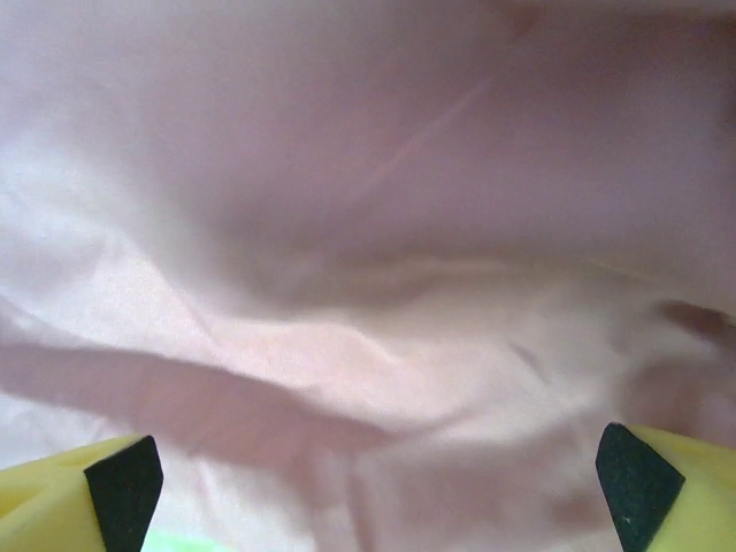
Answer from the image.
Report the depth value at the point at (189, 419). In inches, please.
7.6 in
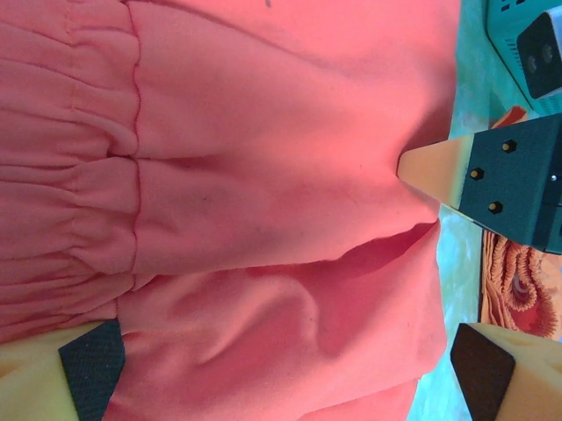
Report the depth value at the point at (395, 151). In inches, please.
7.0 in
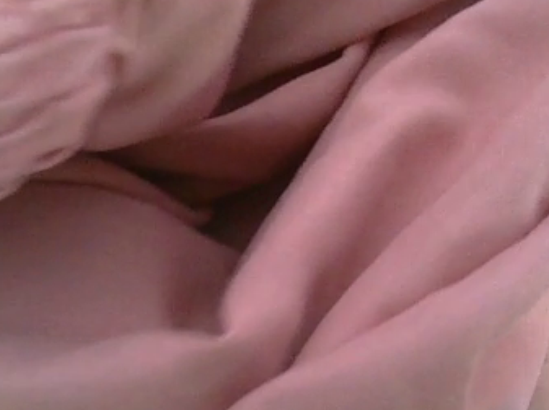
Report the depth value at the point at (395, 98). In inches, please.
3.4 in
